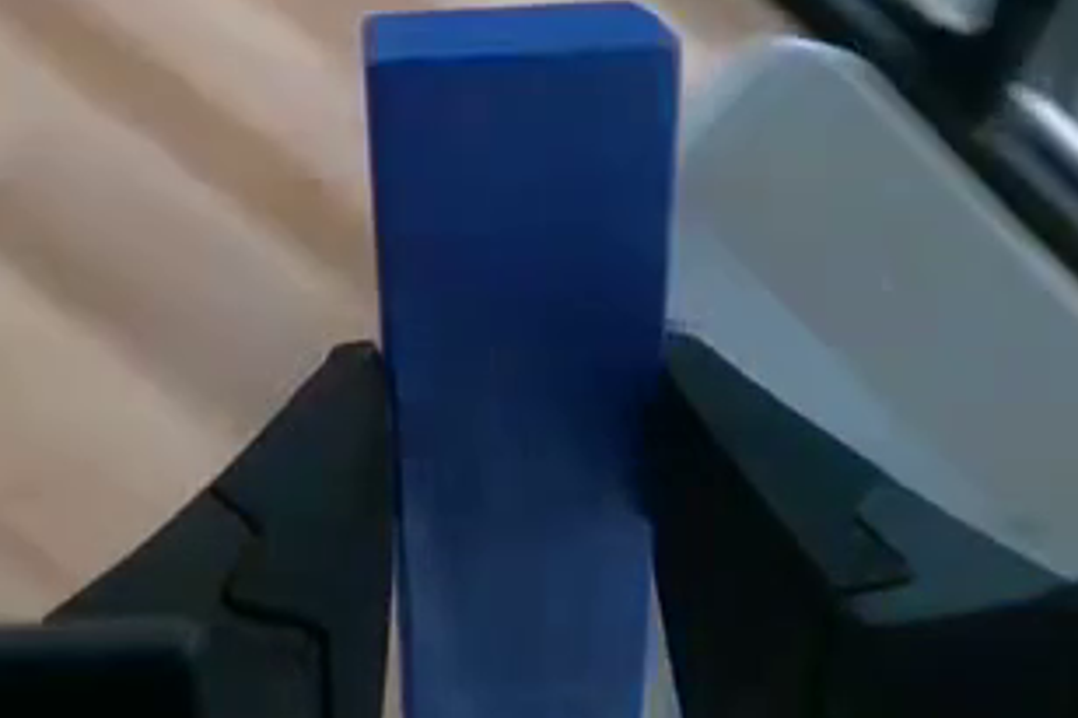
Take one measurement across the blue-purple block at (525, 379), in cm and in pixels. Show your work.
Real size ≈ 2.3 cm
Opposite edges: (392, 387), (658, 373)
Size in pixels = √((658 - 392)² + (387 - 373)²) = 266 px
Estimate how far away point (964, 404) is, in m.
0.294
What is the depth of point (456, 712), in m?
0.107
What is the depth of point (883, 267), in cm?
27.4
